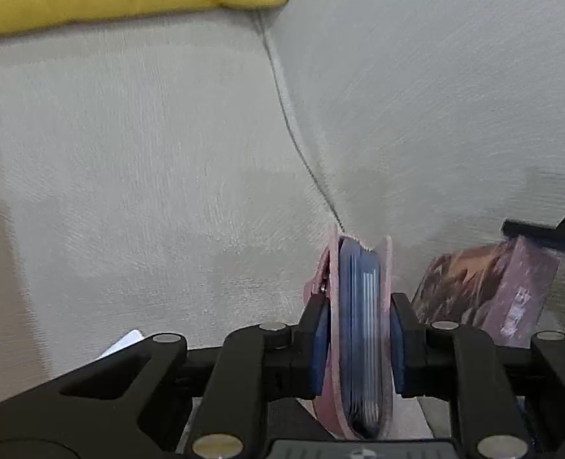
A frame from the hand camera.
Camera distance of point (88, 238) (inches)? 11.3 inches
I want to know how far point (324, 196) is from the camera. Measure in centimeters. 35.8 centimeters
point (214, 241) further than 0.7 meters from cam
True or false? false
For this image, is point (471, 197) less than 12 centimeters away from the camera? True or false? false
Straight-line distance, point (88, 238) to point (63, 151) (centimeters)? 6.3 centimeters
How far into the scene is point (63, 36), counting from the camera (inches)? 13.0 inches
